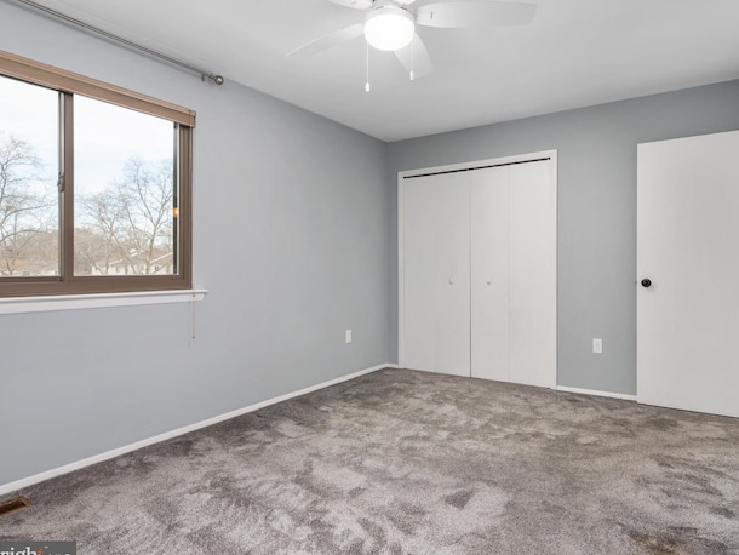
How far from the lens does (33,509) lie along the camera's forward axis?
2.01 m

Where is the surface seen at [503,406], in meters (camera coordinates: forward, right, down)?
(3.51, 1.04, 1.00)

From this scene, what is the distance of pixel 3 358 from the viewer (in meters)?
2.18

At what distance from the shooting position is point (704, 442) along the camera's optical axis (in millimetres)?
2756

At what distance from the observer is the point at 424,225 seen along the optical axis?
4.72m

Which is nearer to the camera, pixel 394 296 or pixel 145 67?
pixel 145 67

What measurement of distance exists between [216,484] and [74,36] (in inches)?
97.6

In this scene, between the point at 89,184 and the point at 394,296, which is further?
the point at 394,296

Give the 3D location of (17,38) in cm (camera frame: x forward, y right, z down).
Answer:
(225, -174, -118)

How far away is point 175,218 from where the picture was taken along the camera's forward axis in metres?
3.02

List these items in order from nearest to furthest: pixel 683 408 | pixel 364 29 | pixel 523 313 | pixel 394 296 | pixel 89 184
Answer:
pixel 364 29 → pixel 89 184 → pixel 683 408 → pixel 523 313 → pixel 394 296

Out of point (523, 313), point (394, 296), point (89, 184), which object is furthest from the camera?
point (394, 296)

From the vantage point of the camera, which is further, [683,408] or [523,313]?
[523,313]

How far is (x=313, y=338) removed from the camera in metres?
3.99

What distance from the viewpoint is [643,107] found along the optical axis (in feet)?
11.8

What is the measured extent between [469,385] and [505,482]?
1854 millimetres

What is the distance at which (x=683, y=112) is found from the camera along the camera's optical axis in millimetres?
3460

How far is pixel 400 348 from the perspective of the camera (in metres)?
4.89

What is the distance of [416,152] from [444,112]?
2.76 ft

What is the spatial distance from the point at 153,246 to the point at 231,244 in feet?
1.77

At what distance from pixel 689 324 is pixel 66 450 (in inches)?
162

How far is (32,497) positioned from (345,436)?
5.35 feet

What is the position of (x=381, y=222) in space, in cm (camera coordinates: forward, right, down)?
(486, 12, -59)
